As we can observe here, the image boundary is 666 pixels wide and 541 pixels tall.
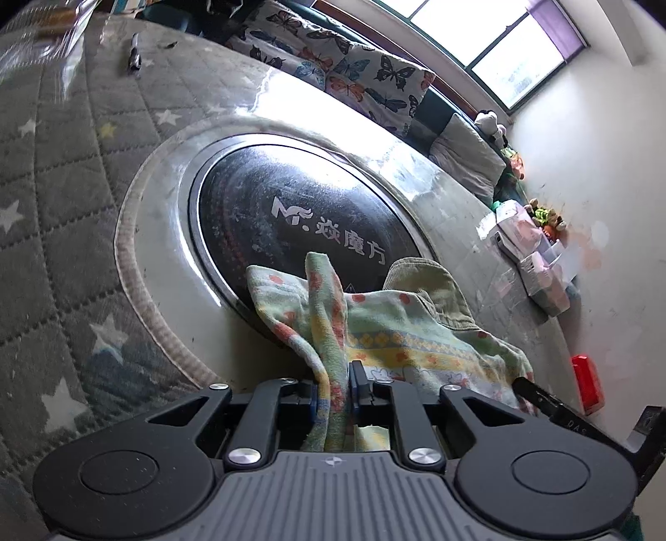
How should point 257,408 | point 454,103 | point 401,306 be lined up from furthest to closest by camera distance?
1. point 454,103
2. point 401,306
3. point 257,408

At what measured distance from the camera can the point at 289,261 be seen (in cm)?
21.3

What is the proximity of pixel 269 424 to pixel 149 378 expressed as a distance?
0.083 m

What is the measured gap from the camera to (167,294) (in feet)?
0.484

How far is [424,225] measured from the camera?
362mm

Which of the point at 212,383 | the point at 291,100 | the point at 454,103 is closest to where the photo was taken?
the point at 212,383

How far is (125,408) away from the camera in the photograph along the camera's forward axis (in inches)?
4.16

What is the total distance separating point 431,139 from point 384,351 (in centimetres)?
205.4

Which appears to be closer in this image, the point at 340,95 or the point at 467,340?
the point at 467,340

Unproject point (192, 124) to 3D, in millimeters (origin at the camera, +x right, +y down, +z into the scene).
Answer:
(-126, -149, 224)

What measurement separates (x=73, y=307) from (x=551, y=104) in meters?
3.322

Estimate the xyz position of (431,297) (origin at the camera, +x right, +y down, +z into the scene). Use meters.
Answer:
(0.085, 0.004, 0.268)

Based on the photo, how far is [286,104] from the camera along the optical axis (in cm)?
34.1

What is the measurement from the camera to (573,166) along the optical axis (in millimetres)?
1712

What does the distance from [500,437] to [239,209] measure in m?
0.208

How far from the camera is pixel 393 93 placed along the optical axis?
1534mm

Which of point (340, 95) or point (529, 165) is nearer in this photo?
point (340, 95)

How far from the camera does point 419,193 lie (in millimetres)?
414

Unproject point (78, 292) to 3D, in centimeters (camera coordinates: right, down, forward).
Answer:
(-12.7, 0.0, 11.4)

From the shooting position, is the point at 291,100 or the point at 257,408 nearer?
the point at 257,408

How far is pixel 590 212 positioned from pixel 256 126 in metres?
2.279

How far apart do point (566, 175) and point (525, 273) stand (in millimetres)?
2071

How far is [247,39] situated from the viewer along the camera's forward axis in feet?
3.703
